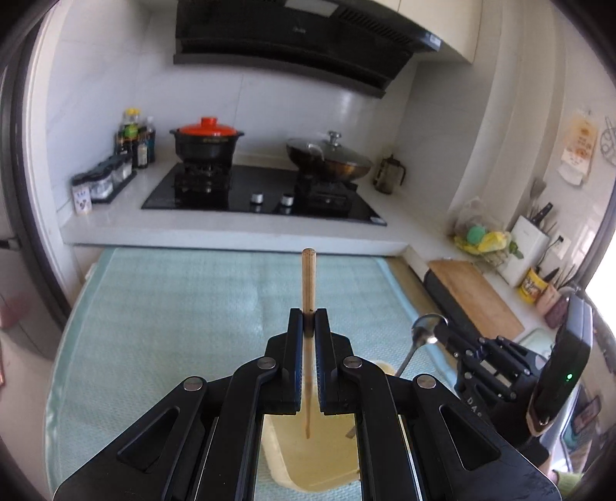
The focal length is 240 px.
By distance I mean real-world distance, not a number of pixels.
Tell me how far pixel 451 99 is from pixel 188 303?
3.627 ft

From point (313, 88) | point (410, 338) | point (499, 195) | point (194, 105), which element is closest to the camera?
point (410, 338)

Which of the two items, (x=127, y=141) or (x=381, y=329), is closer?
(x=381, y=329)

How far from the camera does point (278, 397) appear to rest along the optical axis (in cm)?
6.7

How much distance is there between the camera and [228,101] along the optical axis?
0.785m

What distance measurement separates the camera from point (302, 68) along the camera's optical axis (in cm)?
69.5

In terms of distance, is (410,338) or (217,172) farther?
(217,172)

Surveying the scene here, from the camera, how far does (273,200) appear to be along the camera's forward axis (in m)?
0.688

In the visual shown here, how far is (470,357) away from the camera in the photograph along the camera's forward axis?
0.152 m

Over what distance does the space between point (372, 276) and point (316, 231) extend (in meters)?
0.187

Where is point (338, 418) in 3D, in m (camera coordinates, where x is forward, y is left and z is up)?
(0.281, -0.047, -0.234)

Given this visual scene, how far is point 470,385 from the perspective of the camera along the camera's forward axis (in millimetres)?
126

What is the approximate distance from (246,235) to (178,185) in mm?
311

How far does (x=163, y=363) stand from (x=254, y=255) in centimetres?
32.7

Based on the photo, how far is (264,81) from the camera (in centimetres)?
76.9

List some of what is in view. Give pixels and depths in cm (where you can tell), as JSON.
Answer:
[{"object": "pale cream tray", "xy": [320, 455], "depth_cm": 23.5}, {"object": "wooden chopstick", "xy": [309, 278]}, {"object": "mint-green mat", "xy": [173, 308], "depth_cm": 38.4}]

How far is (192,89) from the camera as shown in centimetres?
70.6

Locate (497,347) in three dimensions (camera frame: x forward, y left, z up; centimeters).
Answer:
(15.5, -17.7, -8.6)
